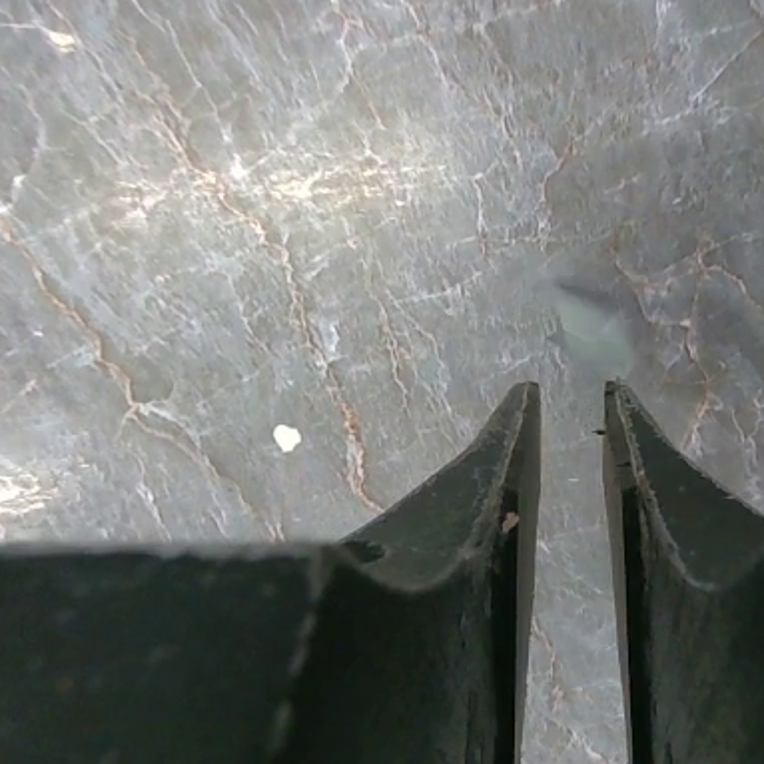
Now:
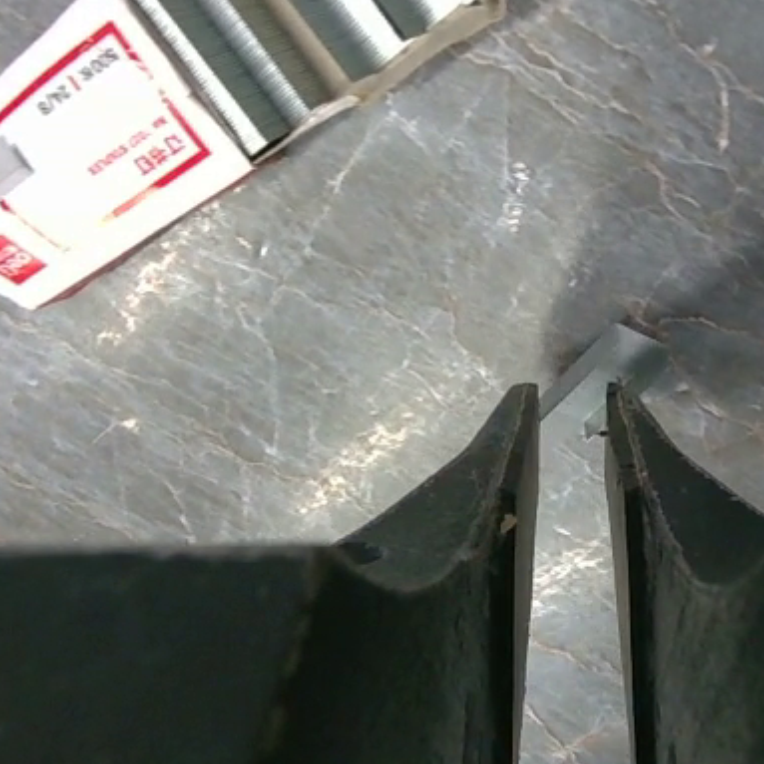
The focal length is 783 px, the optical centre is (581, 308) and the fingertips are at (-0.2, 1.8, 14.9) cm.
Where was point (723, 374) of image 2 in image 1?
[720, 328]
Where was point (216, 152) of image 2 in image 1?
out of view
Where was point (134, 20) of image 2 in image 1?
out of view
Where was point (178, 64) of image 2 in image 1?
out of view
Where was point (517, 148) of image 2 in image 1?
[725, 81]
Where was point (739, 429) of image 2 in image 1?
[696, 375]
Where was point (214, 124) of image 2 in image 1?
out of view
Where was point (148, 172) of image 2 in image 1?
out of view
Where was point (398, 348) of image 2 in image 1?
[483, 159]
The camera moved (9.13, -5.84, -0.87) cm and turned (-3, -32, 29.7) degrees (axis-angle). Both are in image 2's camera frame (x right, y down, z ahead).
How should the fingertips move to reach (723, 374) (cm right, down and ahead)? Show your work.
In image 1: (720, 328)
Lens distortion: small
With the camera's turn undone = (720, 328) rotated by (3, 32, -29.7) degrees = (1237, 55)
Shift in x = 1237 - 723 = 514 px
Pixels from centre = 1237 - 581 = 656 px
Depth = (focal length * move right - pixels from centre * move ahead) / shift = (783 * 9.13 - 656 * (-0.87)) / 514 = (7148.79 - (-570.72)) / 514 = 7719.51 / 514 = 15.0 cm
Right of the camera = (x - centre x) * depth / focal length = (723 - 581) * 15.0 / 783 = 2.7 cm
Down from the camera = (y - centre y) * depth / focal length = (374 - 308) * 15.0 / 783 = 1.3 cm
From the fingertips = (right, down, depth) - fingertips = (2.7, 1.3, 15.0) - (-0.2, 1.8, 14.9) = (2.9, -0.5, 0.1) cm
If I closed now, would that point be between the fingertips? maybe
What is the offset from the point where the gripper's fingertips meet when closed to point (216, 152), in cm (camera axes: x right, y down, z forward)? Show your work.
In image 1: out of view, so can't triangulate
Depth ~ 14.0 cm
Right of the camera = (x - centre x) * depth / focal length = (216 - 581) * 14.0 / 783 = -6.5 cm
Down from the camera = (y - centre y) * depth / focal length = (152 - 308) * 14.0 / 783 = -2.8 cm
From the fingertips = (right, down, depth) - fingertips = (-6.5, -2.8, 14.0) - (-0.2, 1.8, 14.9) = (-6.3, -4.6, -0.9) cm
If I closed now, would that point be between the fingertips? no
